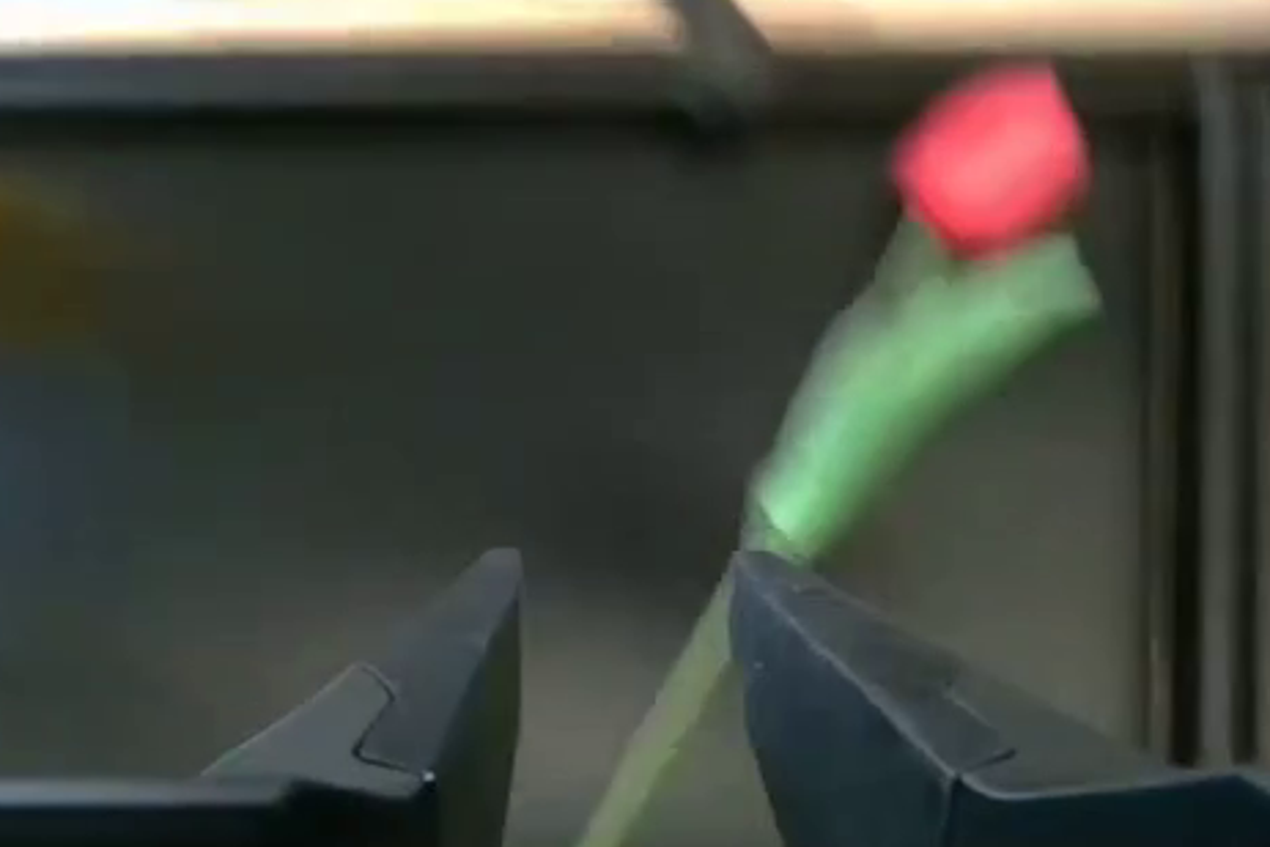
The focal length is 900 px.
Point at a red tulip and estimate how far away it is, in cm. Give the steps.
Pixel: (988, 157)
Opposite edges: (954, 88), (1031, 240)
Span in the image = √((1031 - 954)² + (240 - 88)²) = 170 px
Actual span ≈ 4.8 cm
Depth = focal length × actual span / span in the image = 900 × 4.8 / 170 = 25.4 cm
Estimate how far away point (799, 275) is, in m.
0.26
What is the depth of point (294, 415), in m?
0.29
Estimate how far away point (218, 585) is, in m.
0.29
